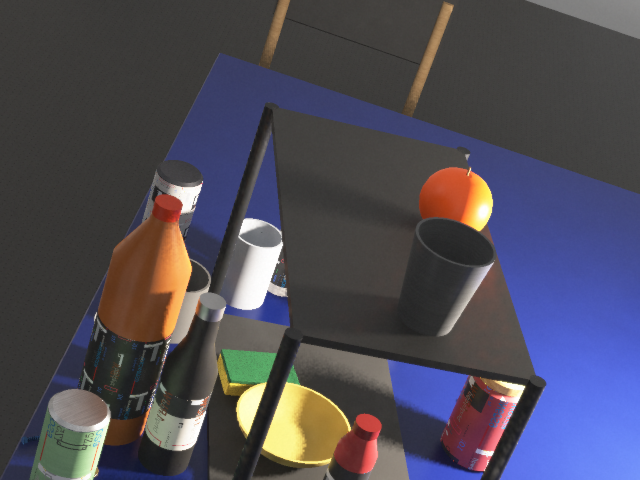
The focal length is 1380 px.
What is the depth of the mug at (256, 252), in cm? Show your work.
Physical size ≈ 12.2 cm
Edges: (238, 307), (266, 222)
Size in pixels = √((266 − 238)² + (307 − 222)²) = 89 px
Depth = focal length × physical size ÷ size in pixels = 1380 × 12.2 ÷ 89 = 189.2 cm
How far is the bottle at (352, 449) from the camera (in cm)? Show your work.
Physical size ≈ 4.4 cm
Edges: (338, 443), (375, 458)
Size in pixels = √((375 − 338)² + (458 − 443)²) = 40 px
Depth = focal length × physical size ÷ size in pixels = 1380 × 4.4 ÷ 40 = 151.8 cm
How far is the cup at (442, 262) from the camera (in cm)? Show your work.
Physical size ≈ 11.6 cm
Edges: (405, 323), (466, 225)
Size in pixels = √((466 − 405)² + (323 − 225)²) = 115 px
Depth = focal length × physical size ÷ size in pixels = 1380 × 11.6 ÷ 115 = 139.2 cm
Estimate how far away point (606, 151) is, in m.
4.930
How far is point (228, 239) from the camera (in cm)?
178.5
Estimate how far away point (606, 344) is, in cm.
210.2
